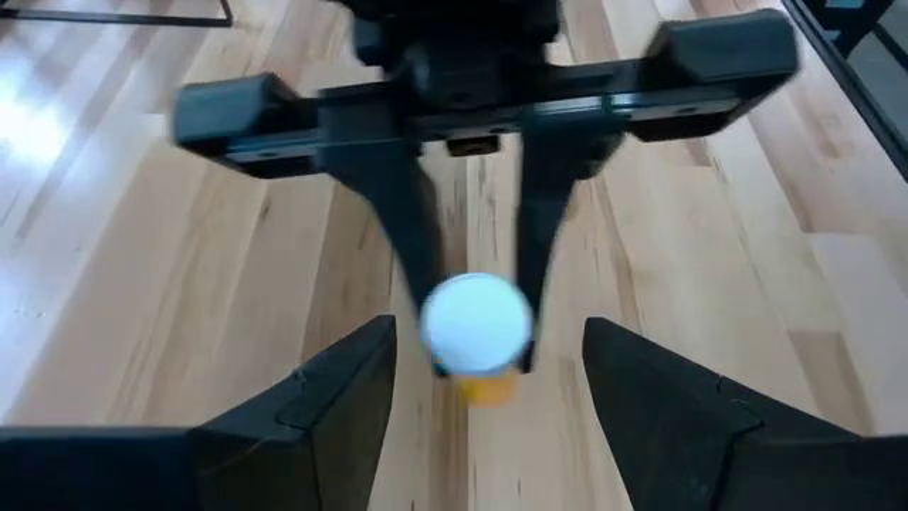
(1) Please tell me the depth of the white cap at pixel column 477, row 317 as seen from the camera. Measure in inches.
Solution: Somewhere near 4.2 inches.
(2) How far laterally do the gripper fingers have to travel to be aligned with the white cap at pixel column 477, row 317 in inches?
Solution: 0.2 inches to the left.
